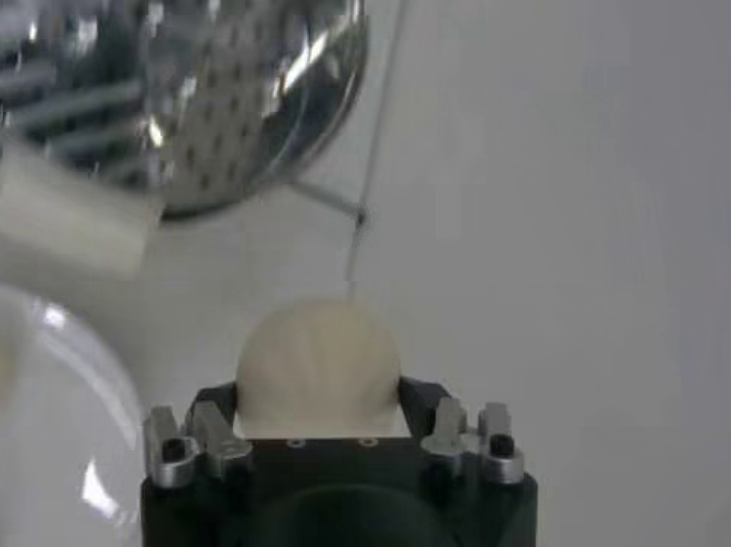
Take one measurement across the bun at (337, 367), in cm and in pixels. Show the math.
True span: about 7.5 cm
Edges: (236, 370), (400, 366)
Span in pixels = sqrt((400 - 236)^2 + (370 - 366)^2) = 164 px
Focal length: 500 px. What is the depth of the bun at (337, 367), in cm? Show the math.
Distance from the camera = focal length * true span / span in pixels = 500 * 7.5 / 164 = 22.9 cm
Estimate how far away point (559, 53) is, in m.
0.725
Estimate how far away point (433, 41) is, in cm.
63.6
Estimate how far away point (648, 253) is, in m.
0.809
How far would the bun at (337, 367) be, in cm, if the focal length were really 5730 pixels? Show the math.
Distance from the camera = focal length * true span / span in pixels = 5730 * 7.5 / 164 = 262.0 cm
